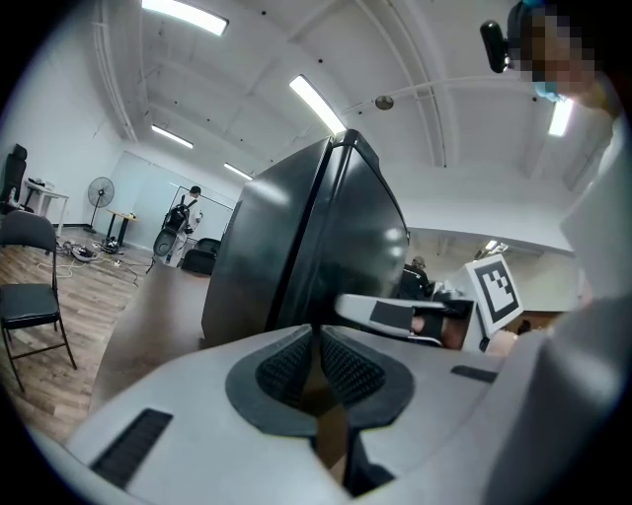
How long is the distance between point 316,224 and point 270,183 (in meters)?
0.169

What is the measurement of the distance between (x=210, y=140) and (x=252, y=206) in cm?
529.0

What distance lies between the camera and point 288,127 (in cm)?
278.2

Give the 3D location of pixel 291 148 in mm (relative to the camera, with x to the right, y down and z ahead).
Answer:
(-639, -2730, 3440)

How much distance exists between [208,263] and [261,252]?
1.197 m

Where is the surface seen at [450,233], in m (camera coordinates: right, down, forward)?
(2.183, -0.305, 1.931)

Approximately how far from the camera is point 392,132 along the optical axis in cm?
208.9

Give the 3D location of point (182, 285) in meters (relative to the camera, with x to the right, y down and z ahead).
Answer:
(-0.718, 0.181, 0.633)

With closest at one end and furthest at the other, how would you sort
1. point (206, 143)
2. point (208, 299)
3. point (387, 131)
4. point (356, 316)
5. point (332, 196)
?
point (356, 316) → point (332, 196) → point (208, 299) → point (387, 131) → point (206, 143)

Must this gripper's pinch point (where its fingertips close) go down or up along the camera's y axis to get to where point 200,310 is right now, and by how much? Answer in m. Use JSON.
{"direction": "down", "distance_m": 0.187}

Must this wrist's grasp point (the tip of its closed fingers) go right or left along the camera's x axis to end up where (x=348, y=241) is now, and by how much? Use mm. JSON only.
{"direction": "right", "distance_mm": 28}

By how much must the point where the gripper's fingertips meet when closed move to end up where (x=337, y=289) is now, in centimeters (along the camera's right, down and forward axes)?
(1.6, -1.1, 5.5)

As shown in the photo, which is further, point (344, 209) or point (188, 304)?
point (188, 304)

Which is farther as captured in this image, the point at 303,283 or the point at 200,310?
the point at 200,310

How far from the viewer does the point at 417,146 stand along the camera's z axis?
6.893ft

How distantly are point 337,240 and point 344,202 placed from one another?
0.138ft

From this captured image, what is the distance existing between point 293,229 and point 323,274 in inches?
2.36

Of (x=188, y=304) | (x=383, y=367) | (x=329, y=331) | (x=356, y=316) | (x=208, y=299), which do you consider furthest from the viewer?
(x=188, y=304)

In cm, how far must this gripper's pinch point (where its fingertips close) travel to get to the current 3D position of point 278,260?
8.7

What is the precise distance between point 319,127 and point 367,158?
11.292 feet

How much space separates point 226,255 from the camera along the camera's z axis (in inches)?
12.32

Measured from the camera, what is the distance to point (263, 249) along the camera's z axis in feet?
0.653

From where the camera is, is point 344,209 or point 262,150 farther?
point 262,150

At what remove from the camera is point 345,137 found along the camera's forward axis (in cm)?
15.9

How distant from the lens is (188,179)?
10.933 feet

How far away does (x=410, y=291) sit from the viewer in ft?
5.741

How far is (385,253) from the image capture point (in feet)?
0.832
